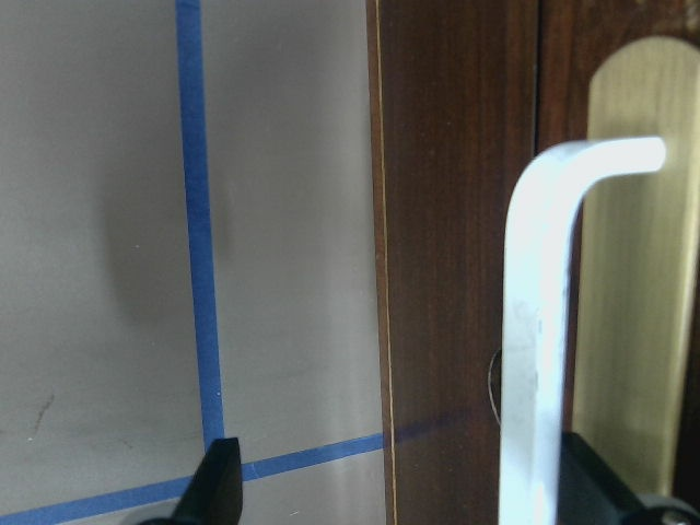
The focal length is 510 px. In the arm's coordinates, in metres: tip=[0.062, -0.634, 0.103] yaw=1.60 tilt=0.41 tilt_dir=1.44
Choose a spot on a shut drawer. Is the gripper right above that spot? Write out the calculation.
Shut drawer: at (563, 66)
Where the gripper would land: (295, 344)
Gap right in the picture ~ 0.042 m
Gap up in the picture ~ 0.112 m
Picture right, in the arm's axes = (cos(yaw), sin(yaw)) = (cos(1.60), sin(1.60)) = (-0.029, 1.000)
Picture up, in the arm's axes = (-sin(yaw), cos(yaw)) = (-1.000, -0.029)
Move = gap right * picture right + gap up * picture up = 0.042 * (-0.029, 1.000) + 0.112 * (-1.000, -0.029) = (-0.113, 0.039) m
Target = tip + move = (0.062, -0.634) + (-0.113, 0.039) = (-0.051, -0.595) m
Distance to move = sqrt((-0.113)**2 + 0.039**2) = 0.120 m
Lined up (within 0.02 m)? 0.120 >= 0.02, so no
